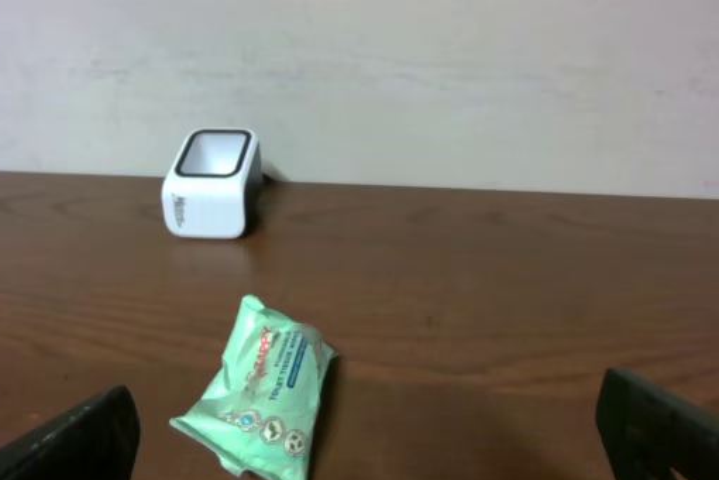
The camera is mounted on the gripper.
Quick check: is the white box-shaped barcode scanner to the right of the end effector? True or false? false
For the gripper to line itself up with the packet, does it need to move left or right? left
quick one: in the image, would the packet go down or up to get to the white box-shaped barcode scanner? up
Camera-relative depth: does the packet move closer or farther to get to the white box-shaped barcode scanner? farther
